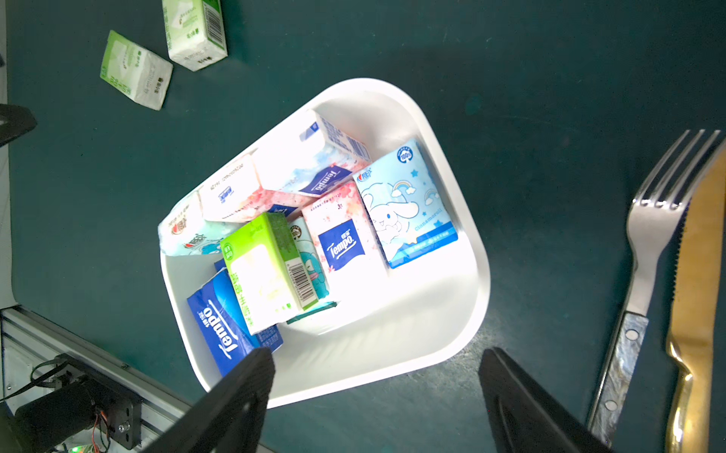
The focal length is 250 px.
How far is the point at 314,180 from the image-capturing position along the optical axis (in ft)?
0.592

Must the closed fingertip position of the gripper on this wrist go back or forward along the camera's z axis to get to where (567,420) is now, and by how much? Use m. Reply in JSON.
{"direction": "back", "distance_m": 0.031}

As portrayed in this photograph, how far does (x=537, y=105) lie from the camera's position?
0.592ft

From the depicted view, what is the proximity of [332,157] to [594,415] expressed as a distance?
242mm

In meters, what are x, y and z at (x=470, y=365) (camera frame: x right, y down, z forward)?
(0.083, 0.106, 0.202)

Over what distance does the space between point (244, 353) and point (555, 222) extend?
249 millimetres

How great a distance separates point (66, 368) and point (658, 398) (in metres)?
0.695

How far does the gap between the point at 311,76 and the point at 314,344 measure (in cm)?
23.8

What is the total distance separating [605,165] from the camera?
16.9 centimetres

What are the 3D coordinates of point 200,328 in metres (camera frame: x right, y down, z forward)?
(-0.140, 0.084, 0.216)

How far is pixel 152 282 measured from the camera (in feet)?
1.076

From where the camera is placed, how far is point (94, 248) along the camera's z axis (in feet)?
1.213

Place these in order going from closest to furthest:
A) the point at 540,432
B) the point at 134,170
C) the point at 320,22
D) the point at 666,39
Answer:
1. the point at 540,432
2. the point at 666,39
3. the point at 320,22
4. the point at 134,170

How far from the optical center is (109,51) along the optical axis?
29.8 centimetres

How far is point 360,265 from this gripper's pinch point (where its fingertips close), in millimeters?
102

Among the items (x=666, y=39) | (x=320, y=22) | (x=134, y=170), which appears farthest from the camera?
(x=134, y=170)

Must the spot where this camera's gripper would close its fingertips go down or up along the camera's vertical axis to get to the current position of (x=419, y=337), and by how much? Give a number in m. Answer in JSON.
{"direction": "down", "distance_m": 0.022}

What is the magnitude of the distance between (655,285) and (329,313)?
0.778 feet

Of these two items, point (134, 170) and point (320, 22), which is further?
point (134, 170)

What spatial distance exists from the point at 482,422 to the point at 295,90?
1.034 feet

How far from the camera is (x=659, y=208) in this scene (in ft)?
0.521

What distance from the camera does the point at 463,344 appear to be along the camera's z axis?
0.141 meters

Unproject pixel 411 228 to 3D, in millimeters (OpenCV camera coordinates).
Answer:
(33, 3, 181)

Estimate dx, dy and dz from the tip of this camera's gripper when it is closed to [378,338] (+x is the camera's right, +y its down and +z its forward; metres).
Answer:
(0.005, 0.033, 0.106)

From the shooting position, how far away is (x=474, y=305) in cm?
13.9

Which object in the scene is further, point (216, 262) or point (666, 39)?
point (216, 262)
